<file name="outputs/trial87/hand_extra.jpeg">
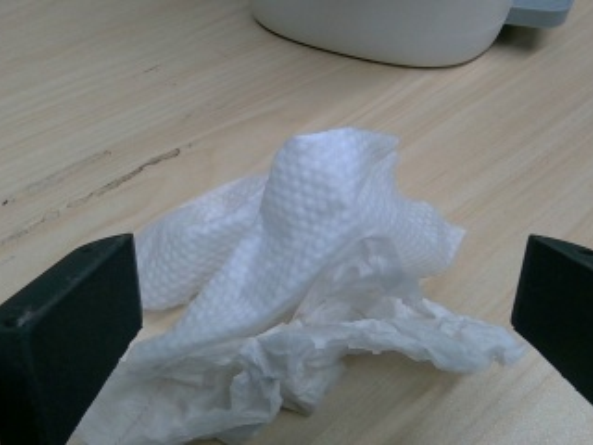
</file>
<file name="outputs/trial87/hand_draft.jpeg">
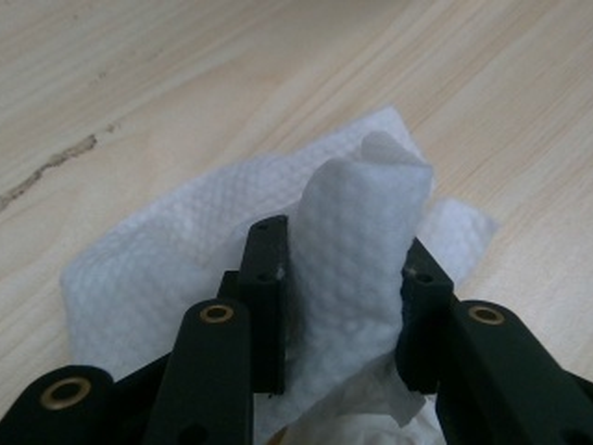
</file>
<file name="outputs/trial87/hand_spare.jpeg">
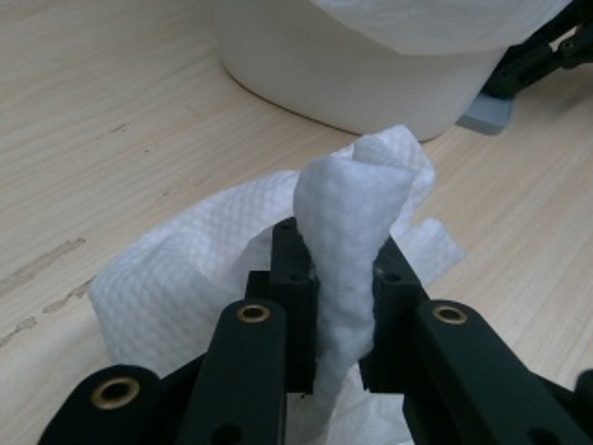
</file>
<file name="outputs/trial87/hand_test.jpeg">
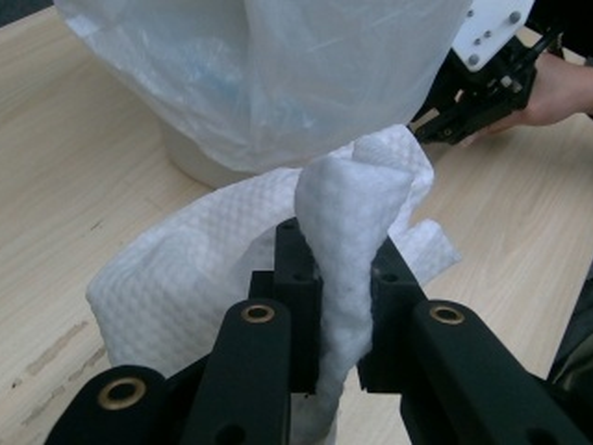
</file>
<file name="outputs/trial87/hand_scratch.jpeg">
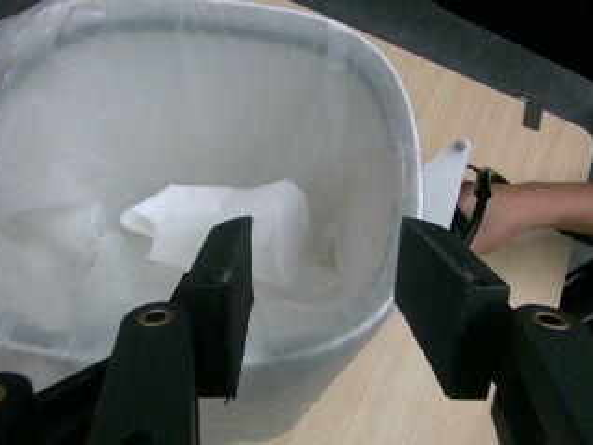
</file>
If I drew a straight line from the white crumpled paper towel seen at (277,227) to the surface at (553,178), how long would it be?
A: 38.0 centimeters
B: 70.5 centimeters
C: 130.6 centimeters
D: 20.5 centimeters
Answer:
A
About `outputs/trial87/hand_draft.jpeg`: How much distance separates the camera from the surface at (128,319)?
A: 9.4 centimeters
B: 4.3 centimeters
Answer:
A
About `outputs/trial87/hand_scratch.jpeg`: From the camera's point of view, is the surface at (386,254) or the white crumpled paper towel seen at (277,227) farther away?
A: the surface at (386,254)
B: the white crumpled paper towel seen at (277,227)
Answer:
B
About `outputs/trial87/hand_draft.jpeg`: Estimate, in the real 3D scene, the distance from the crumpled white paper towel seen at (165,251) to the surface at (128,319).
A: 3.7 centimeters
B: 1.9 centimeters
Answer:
B
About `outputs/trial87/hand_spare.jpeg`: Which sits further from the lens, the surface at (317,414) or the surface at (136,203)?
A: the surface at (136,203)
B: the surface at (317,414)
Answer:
A
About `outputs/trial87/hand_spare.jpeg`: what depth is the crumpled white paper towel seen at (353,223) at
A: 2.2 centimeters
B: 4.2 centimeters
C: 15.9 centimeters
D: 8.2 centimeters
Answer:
D
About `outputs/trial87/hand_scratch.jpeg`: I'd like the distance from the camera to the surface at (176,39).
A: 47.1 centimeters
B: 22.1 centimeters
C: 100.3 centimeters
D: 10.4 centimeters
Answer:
B
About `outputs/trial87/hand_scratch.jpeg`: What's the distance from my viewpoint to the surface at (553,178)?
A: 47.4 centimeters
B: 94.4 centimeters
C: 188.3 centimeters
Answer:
A
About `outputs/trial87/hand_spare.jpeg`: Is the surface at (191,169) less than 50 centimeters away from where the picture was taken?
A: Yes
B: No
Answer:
A
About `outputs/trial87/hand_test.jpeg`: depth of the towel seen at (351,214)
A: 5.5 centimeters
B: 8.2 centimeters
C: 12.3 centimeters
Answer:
B
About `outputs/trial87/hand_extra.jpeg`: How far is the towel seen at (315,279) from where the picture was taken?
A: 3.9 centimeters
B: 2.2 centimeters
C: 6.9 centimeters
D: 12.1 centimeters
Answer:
D
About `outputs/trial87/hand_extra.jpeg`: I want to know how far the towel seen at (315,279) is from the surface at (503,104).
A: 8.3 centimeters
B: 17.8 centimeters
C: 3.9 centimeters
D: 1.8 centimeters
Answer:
B
